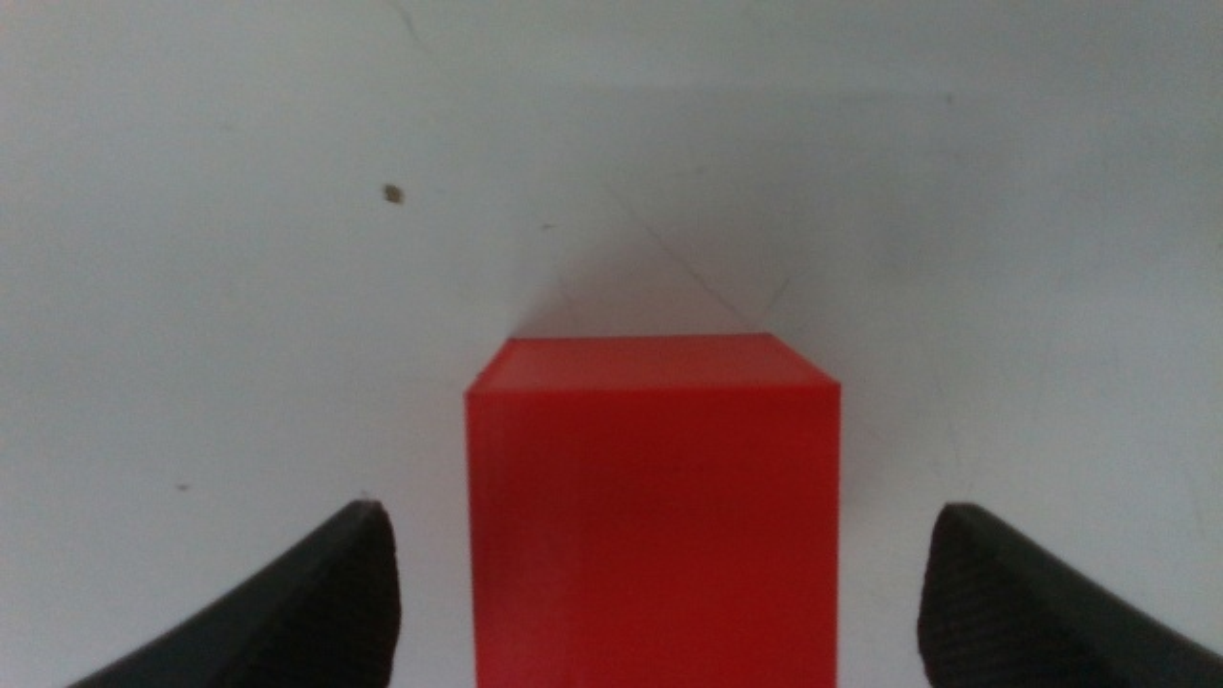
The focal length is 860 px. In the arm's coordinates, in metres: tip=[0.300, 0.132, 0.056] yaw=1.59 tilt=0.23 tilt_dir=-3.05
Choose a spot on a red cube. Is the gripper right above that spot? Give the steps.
Red cube: pixel (650, 505)
Where the gripper would land: (660, 570)
Error right in the picture ~ -0.001 m
Error up in the picture ~ 0.009 m
Picture right, in the arm's axes = (cos(yaw), sin(yaw)) = (cos(1.59), sin(1.59)) = (-0.019, 1.000)
Picture up, in the arm's axes = (-sin(yaw), cos(yaw)) = (-1.000, -0.019)
Move = error right * picture right + error up * picture up = -0.001 * (-0.019, 1.000) + 0.009 * (-1.000, -0.019) = (-0.009, -0.001) m
New position = tip + move = (0.300, 0.132) + (-0.009, -0.001) = (0.291, 0.131) m
Length of the move = sqrt((-0.009)**2 + (-0.001)**2) = 0.009 m
Lined up (within 0.02 m)? 0.009 < 0.02, so yes
